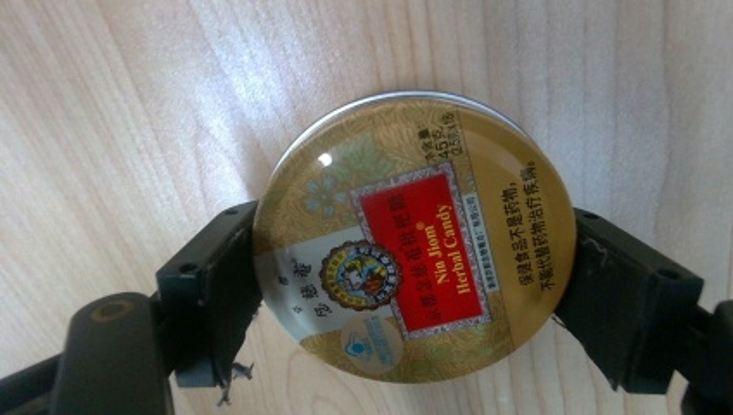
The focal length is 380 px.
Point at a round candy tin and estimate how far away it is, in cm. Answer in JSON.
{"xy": [415, 220], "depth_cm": 7.2}
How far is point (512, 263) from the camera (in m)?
0.076
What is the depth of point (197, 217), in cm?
10.6
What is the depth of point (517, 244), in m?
0.074
